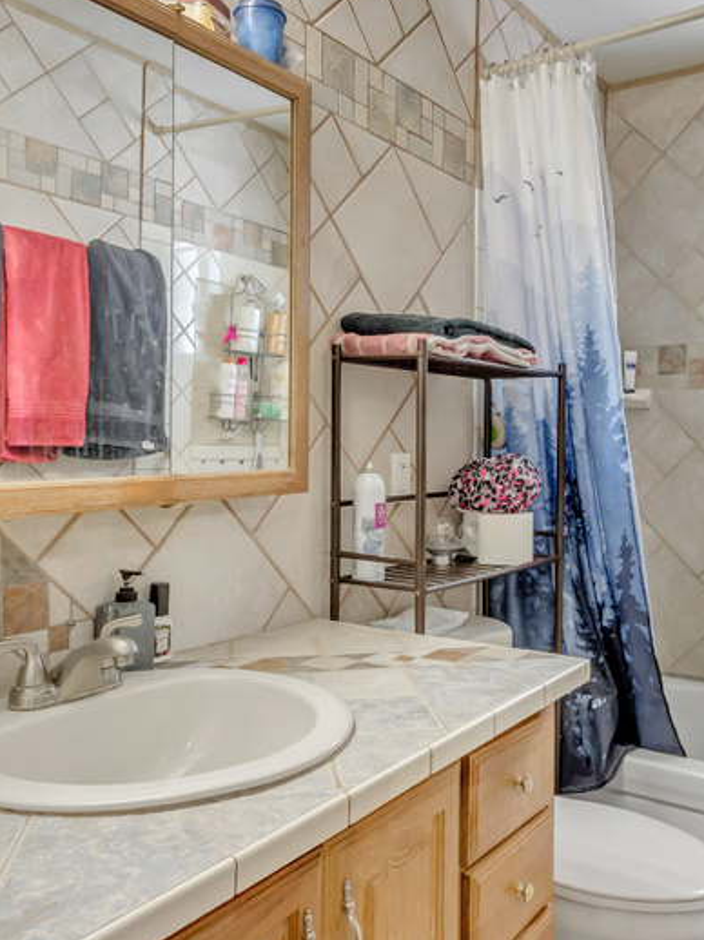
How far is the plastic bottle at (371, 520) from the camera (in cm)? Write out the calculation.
Endpoints: (370, 460), (370, 581)
Physical size ≈ 24.1 cm
Apparent size = 581 - 460 = 121 px
Focal length ≈ 840 px
Distance from the camera = focal length · physical size / apparent size = 840 · 24.1 / 121 = 167.3 cm
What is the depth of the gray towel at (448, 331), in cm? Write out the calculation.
Endpoints: (339, 321), (530, 341)
Physical size ≈ 37.8 cm
Apparent size = √((530 - 339)² + (341 - 321)²) = 192 px
Distance from the camera = focal length · physical size / apparent size = 840 · 37.8 / 192 = 165.4 cm
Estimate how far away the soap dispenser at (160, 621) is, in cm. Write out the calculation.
Endpoints: (159, 580), (162, 662)
Physical size ≈ 12.5 cm
Apparent size = √((162 - 159)² + (662 - 580)²) = 82 px
Distance from the camera = focal length · physical size / apparent size = 840 · 12.5 / 82 = 128.0 cm
